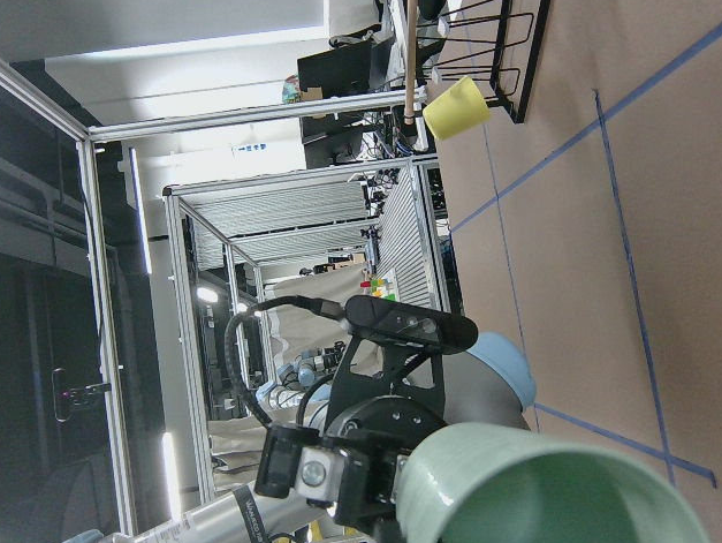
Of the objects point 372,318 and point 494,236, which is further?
point 494,236

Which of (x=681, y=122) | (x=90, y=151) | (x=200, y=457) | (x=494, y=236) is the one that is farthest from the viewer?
(x=200, y=457)

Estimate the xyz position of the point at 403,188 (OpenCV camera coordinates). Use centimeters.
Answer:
(18.2, -35.4, 227.2)

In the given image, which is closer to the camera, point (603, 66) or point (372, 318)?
point (372, 318)

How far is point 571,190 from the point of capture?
0.736 m

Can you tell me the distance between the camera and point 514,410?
415 millimetres

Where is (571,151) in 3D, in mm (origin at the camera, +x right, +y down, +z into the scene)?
(285, -162, 719)

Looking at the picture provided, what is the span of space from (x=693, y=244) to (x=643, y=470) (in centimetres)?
38.0

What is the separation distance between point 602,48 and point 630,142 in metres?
0.117

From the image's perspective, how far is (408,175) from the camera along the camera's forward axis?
214.2 cm

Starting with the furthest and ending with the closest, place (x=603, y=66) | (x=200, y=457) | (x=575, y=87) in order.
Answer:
(x=200, y=457), (x=575, y=87), (x=603, y=66)

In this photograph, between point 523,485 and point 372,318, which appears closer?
point 523,485

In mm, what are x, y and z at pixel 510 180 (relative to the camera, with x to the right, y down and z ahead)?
(268, -163, 954)

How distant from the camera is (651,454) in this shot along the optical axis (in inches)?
25.14

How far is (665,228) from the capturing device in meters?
0.550

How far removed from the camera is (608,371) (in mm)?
713

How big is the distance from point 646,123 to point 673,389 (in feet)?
0.939

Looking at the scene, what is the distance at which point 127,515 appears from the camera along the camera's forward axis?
4.219ft

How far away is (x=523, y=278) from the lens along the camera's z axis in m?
0.965

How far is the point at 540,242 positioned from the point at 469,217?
39.3 cm

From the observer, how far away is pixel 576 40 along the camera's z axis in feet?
2.171

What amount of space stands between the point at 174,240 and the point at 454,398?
1.808m

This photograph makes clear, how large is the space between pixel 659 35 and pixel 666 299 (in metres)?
0.266
